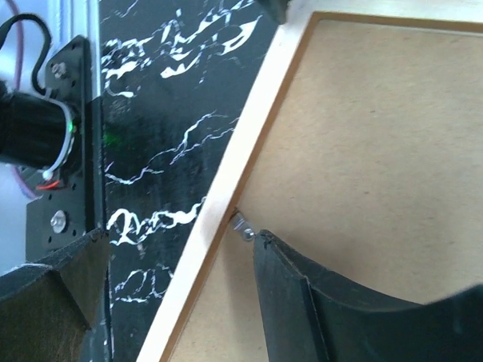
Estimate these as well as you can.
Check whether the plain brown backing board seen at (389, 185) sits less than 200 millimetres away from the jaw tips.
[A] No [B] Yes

B

